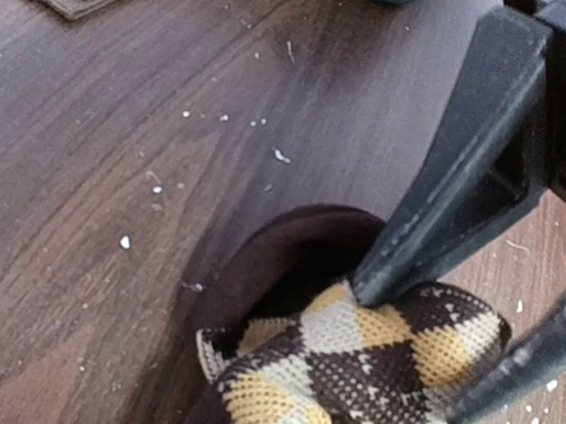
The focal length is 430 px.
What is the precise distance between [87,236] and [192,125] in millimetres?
57

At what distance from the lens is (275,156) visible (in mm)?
159

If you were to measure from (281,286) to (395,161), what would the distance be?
0.293 ft

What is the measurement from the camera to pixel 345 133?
0.18 metres

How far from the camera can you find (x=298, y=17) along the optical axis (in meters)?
0.21

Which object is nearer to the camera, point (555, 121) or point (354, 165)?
point (555, 121)

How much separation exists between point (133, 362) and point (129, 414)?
0.048 feet

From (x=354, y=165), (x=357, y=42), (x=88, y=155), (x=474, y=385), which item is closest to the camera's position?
(x=474, y=385)

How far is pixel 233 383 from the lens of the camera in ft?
0.28

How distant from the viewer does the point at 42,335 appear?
0.10m

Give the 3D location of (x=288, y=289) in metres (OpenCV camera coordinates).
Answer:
(0.001, 0.022, 0.122)

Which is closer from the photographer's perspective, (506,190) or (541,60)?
(541,60)

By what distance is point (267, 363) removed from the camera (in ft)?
0.29

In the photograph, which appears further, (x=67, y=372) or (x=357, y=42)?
(x=357, y=42)

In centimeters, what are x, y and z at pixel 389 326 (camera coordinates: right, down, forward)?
(2.4, 2.5, 9.2)

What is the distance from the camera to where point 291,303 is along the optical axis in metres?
0.12

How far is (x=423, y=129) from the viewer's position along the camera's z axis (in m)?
0.20

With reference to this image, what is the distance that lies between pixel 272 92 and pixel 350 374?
124 millimetres

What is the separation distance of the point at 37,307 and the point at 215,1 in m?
0.16

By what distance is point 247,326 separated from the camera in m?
0.12

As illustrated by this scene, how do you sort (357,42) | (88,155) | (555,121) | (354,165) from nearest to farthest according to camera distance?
1. (555,121)
2. (88,155)
3. (354,165)
4. (357,42)

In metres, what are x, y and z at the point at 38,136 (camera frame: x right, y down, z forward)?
(-0.082, -0.027, 0.129)
